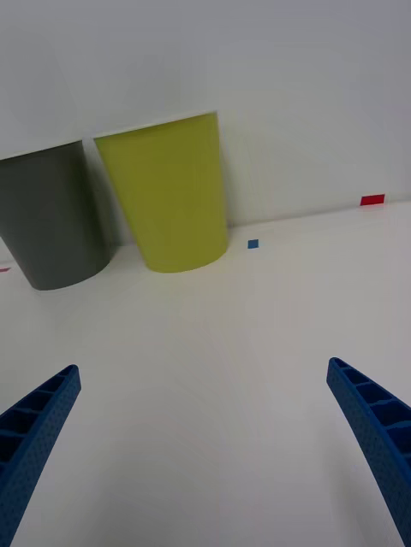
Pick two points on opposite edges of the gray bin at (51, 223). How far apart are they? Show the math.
Actual size ≈ 22.4 cm
Opposite edges: (28, 154), (76, 283)
Size in pixels = √((76 − 28)² + (283 − 154)²) = 138 px
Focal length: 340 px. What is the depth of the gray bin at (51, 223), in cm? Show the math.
Depth = focal length × actual size / size in pixels = 340 × 22.4 / 138 = 55.2 cm
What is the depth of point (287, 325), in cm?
38.2
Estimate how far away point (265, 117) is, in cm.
58.7
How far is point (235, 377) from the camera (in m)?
0.327
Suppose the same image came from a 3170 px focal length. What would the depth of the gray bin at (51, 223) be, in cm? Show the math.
Depth = focal length × actual size / size in pixels = 3170 × 22.4 / 138 = 514.6 cm
